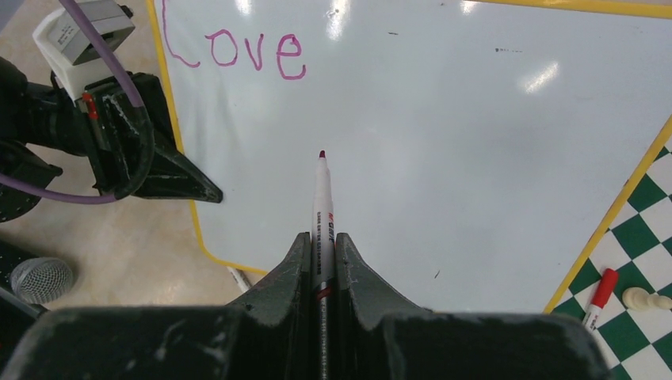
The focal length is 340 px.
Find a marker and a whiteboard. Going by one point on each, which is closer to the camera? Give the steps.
Marker: pixel (609, 277), depth ≈ 35.0 cm
Whiteboard: pixel (482, 108), depth ≈ 22.8 cm
Compare the depths: 22.8 < 35.0
Closer to the camera: whiteboard
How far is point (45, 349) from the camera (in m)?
0.031
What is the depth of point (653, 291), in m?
0.353
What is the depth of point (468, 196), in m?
0.264
